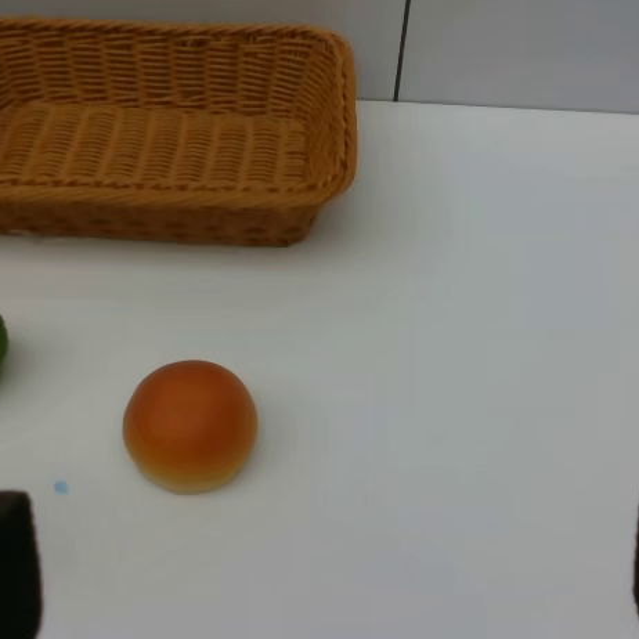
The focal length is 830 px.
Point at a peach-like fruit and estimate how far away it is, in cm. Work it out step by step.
Pixel: (190, 426)
Edges: (160, 486), (220, 366)
Apparent size = sqrt((220 - 160)^2 + (486 - 366)^2) = 134 px
Actual size: about 6.5 cm
Distance from the camera = focal length * actual size / apparent size = 830 * 6.5 / 134 = 40.3 cm
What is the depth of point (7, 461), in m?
0.429
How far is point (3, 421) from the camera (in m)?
0.445
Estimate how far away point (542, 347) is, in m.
0.486
